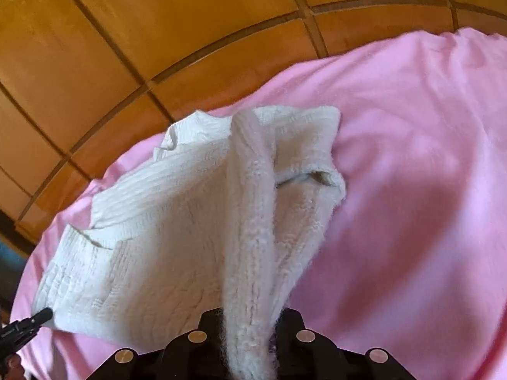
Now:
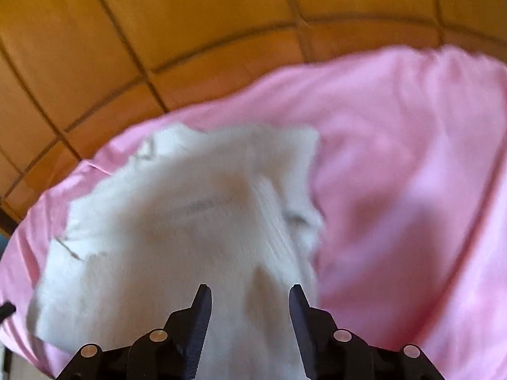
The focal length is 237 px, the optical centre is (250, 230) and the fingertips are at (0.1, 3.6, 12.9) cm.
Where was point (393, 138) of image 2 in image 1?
[427, 135]
